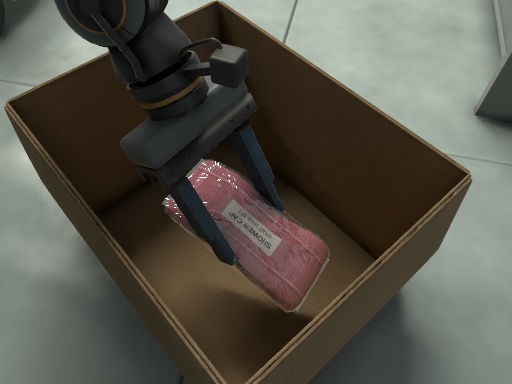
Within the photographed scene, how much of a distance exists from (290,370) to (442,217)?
0.628 ft

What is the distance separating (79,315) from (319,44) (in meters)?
0.665

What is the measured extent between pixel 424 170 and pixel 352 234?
0.660 feet

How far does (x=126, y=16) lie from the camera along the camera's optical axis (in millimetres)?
319

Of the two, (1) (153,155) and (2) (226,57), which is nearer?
(2) (226,57)

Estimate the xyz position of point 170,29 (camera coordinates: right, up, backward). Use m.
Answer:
(-0.073, 0.139, -0.365)

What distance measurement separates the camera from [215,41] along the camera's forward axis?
1.060 feet

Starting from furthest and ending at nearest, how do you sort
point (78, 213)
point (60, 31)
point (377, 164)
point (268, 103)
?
point (60, 31)
point (268, 103)
point (377, 164)
point (78, 213)

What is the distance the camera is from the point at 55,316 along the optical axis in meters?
0.556

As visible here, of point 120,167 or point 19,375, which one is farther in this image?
point 120,167

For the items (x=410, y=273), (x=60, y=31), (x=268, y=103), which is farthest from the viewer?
(x=60, y=31)

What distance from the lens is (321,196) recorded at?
2.007 ft

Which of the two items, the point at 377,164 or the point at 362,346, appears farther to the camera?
the point at 362,346

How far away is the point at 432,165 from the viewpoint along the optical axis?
1.349 ft

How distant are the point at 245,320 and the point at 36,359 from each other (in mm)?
261

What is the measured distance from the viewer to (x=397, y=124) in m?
0.419

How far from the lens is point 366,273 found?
331 millimetres

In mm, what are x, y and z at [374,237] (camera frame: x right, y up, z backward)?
(156, -60, -563)

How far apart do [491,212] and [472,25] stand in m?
0.477

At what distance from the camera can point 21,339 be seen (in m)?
0.540

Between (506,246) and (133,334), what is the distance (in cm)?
53.0

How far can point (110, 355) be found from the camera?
0.528m

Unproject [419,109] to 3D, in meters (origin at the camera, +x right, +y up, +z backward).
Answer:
(0.294, 0.148, -0.766)
